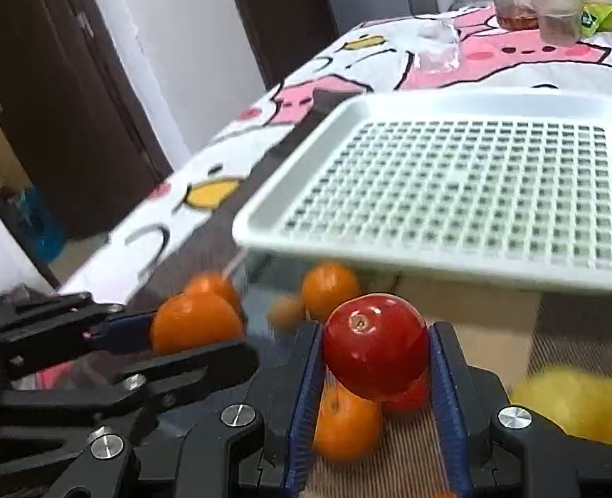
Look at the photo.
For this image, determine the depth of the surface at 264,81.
2125 mm

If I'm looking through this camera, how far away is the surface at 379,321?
106 mm

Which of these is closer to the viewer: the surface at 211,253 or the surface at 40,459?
the surface at 40,459

